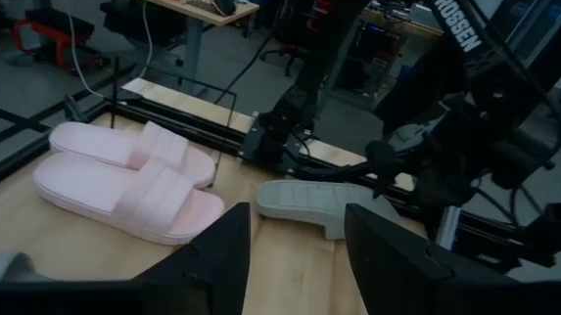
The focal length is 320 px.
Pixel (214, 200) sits 46.4 cm from the camera.
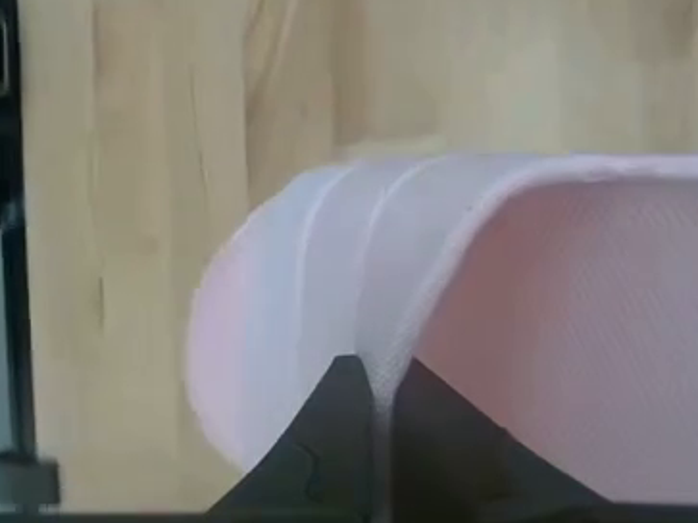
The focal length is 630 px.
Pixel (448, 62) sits 26.3 cm from the camera.
